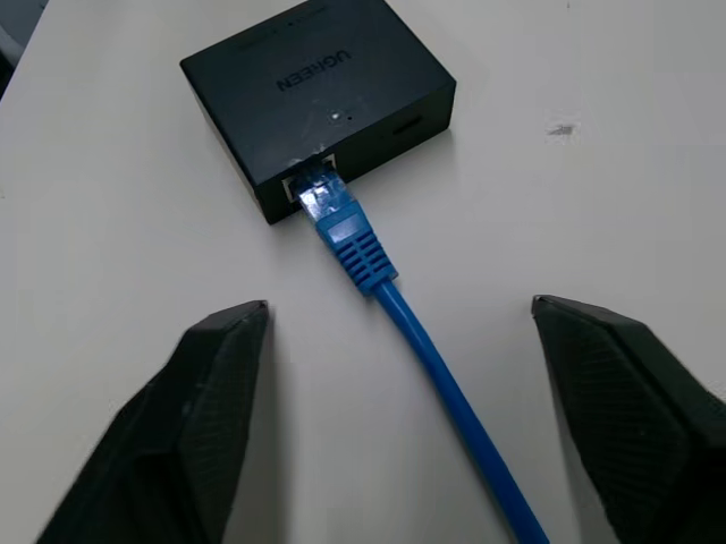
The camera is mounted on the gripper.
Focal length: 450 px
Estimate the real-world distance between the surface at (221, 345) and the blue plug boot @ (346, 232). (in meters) Estimated: 0.042 meters.
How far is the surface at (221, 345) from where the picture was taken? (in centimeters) Roughly 7.2 centimeters from the viewpoint.
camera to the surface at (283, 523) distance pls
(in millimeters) Roughly 92 millimeters from the viewpoint.
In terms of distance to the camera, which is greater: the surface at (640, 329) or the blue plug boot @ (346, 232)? That's the blue plug boot @ (346, 232).
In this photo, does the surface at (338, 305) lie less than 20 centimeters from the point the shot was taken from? Yes.
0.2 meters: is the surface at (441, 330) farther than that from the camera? No.
